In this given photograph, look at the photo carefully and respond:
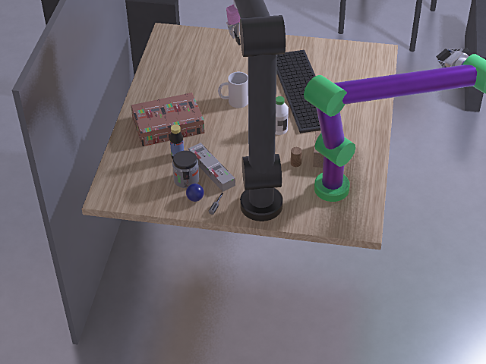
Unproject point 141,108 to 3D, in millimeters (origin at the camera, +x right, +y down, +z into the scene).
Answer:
(-344, -249, 3171)

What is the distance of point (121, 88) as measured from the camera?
144.89 inches

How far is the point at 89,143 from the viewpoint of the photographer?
333.5 centimetres

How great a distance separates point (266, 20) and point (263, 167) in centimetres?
49.7

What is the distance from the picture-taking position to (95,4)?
321.5 centimetres

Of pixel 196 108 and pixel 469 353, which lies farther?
pixel 469 353

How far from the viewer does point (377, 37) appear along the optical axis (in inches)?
188.34

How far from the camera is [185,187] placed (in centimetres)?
297.8

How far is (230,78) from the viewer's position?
3.23 m

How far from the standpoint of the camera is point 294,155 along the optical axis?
3017mm

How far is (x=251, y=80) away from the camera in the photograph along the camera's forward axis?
8.323ft

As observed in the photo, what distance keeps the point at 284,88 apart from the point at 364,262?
33.33 inches

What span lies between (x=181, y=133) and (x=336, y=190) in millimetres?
536

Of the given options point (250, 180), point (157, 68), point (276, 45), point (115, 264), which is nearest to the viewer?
point (276, 45)

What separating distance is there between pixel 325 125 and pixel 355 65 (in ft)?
2.55

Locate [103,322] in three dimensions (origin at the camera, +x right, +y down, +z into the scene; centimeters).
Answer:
(-52.8, 53.3, 353.6)

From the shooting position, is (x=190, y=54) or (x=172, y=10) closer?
(x=190, y=54)

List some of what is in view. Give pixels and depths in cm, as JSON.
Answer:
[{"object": "bottle", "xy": [281, 116], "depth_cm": 310.3}, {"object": "mug", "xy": [236, 89], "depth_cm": 320.4}]
